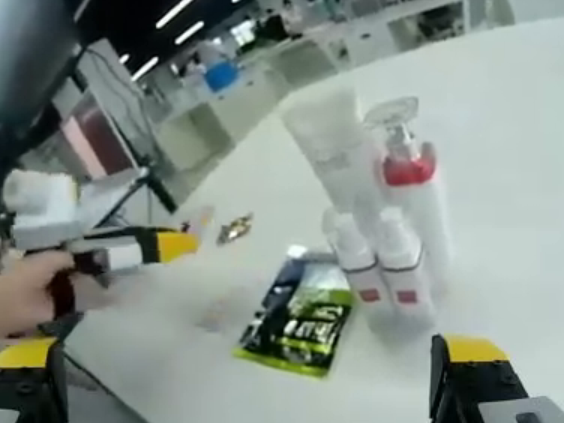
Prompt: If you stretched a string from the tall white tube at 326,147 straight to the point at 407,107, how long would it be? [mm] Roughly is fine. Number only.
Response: 68

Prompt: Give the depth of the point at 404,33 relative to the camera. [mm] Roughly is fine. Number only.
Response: 2227

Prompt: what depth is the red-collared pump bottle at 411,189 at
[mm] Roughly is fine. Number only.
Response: 206

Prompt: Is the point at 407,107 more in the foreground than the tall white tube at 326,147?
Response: Yes

